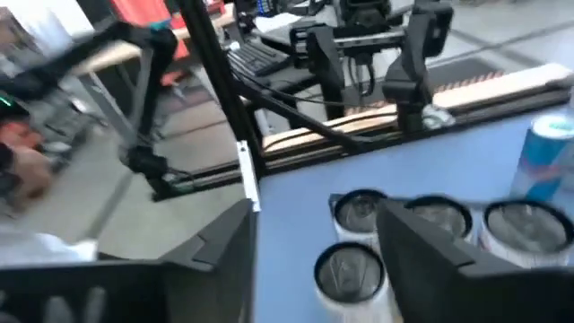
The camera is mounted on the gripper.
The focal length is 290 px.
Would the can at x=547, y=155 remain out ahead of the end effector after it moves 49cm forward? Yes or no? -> No.
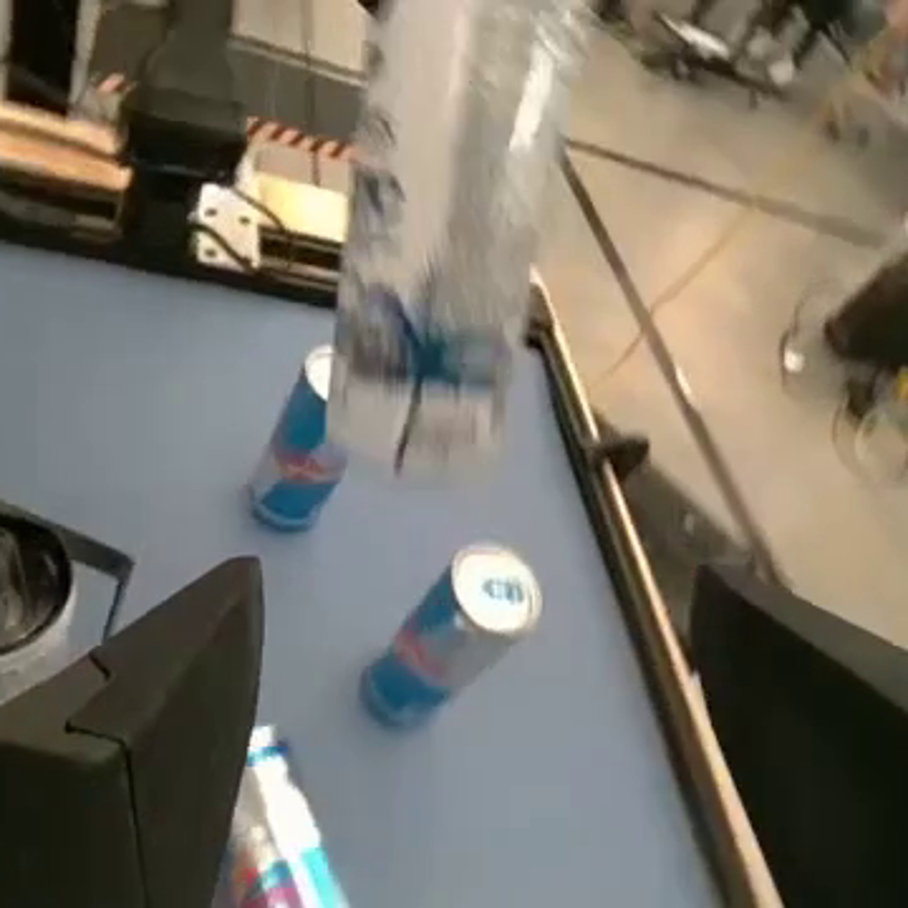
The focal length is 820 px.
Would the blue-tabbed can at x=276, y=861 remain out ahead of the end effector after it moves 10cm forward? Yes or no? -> Yes.
